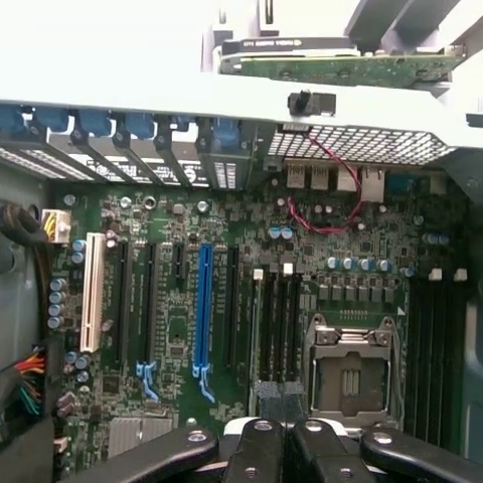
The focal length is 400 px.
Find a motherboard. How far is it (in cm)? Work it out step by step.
Location: (203, 311)
Edges: (53, 331), (407, 308)
Size in pixels = √((407 - 53)² + (331 - 308)²) = 355 px
Actual size ≈ 27.6 cm
Depth = focal length × actual size / size in pixels = 400 × 27.6 / 355 = 31.1 cm
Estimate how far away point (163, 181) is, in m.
0.29
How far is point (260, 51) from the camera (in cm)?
25.2
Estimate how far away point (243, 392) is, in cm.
30.6
